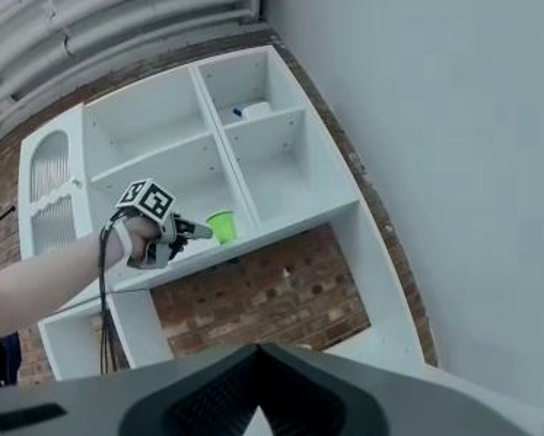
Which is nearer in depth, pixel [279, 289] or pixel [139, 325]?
Pixel [139, 325], it seems.
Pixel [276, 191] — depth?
Roughly 825 mm from the viewpoint.
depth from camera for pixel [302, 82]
Somewhere near 1132 mm.
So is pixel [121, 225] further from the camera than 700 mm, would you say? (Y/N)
N
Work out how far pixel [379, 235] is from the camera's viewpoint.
Looks like 566 mm.
